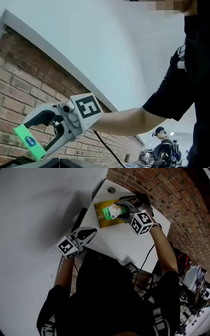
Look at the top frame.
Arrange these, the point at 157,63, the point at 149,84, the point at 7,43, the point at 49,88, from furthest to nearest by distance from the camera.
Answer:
the point at 149,84 → the point at 157,63 → the point at 49,88 → the point at 7,43

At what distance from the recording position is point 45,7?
0.502 meters

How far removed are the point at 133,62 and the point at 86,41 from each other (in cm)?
157.0

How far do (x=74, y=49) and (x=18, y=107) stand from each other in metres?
0.476

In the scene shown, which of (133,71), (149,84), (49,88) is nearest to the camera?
(49,88)

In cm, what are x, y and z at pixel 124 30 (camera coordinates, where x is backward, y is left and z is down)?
(-202.4, -38.4, -93.6)

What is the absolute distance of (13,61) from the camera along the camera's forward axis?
438mm

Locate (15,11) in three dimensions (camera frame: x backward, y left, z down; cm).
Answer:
(-34.3, 34.5, -34.6)

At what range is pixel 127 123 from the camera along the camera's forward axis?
383mm

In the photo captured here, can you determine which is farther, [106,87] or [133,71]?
[133,71]

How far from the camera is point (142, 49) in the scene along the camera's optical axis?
2.650 metres

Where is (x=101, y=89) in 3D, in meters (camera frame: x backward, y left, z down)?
(-0.933, 0.028, 0.044)

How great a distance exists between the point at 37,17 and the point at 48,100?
0.477 meters

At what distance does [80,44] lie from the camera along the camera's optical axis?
2.422 ft

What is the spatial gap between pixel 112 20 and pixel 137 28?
37.75 inches

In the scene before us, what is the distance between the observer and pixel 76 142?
31.61 inches

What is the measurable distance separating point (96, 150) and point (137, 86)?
5.157 feet

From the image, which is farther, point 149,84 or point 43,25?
point 149,84

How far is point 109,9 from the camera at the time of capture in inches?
58.71

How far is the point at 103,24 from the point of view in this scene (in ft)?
3.869

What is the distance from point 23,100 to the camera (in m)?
0.460

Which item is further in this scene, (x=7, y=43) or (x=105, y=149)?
(x=105, y=149)

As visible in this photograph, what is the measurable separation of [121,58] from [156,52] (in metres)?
1.518
